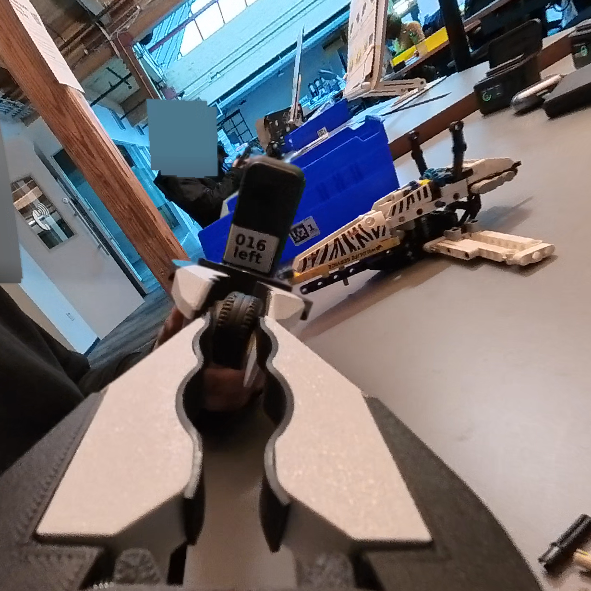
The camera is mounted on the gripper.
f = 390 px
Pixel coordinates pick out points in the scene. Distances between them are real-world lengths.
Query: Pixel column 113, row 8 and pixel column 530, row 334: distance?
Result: 6.544 m
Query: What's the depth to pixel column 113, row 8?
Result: 5.147 m
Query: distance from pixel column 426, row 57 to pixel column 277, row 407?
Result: 4.650 m
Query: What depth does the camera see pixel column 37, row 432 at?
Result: 0.233 m
